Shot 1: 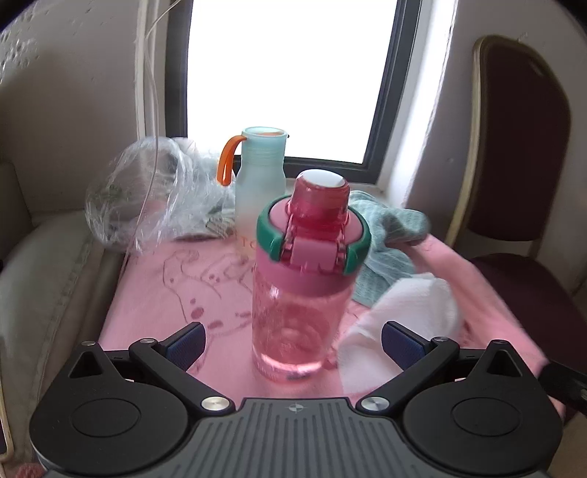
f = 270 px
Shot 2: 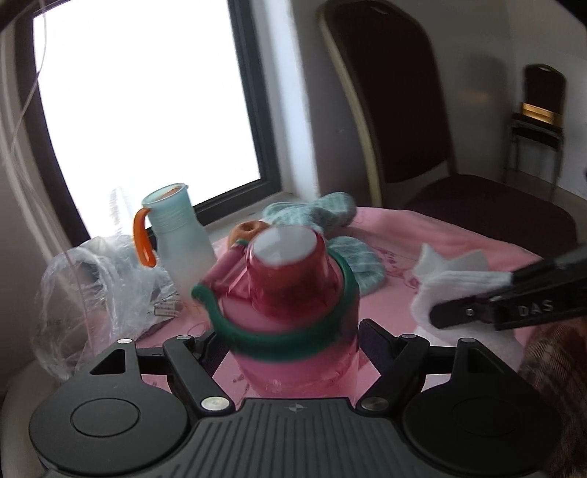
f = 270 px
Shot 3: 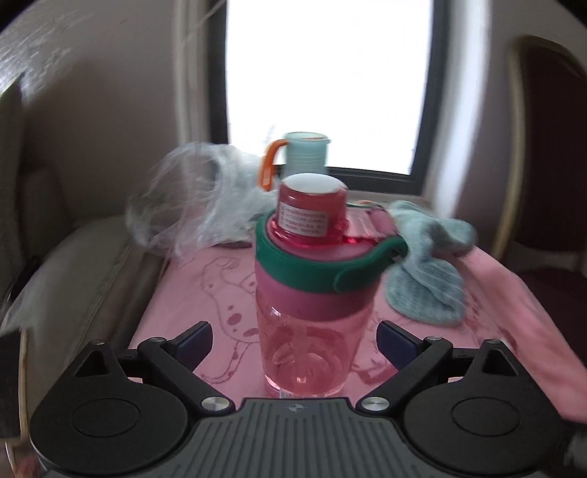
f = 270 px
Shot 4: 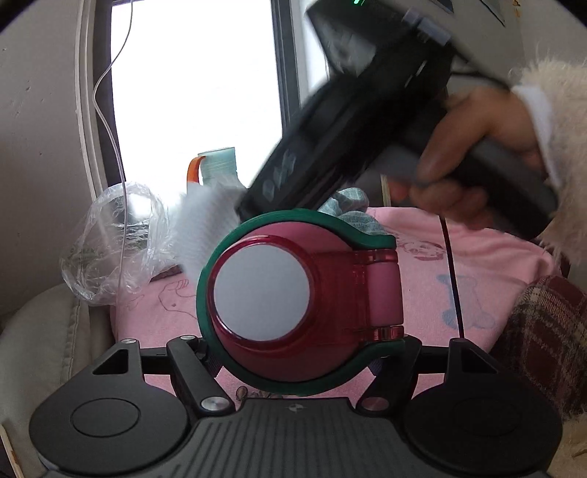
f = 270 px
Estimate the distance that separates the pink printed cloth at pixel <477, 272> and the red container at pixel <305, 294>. 32.2 cm.
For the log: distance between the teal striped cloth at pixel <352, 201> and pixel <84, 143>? 49.7 cm.
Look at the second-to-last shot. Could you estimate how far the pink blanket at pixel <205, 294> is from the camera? 31.0 cm.
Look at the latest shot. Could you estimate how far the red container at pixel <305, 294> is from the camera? 8.2 cm.
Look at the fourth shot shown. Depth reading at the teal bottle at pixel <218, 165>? 33.3 cm.
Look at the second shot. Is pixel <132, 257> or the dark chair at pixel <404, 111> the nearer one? Pixel <132, 257>.
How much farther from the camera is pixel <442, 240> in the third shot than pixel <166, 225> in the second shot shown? 7.7 cm.
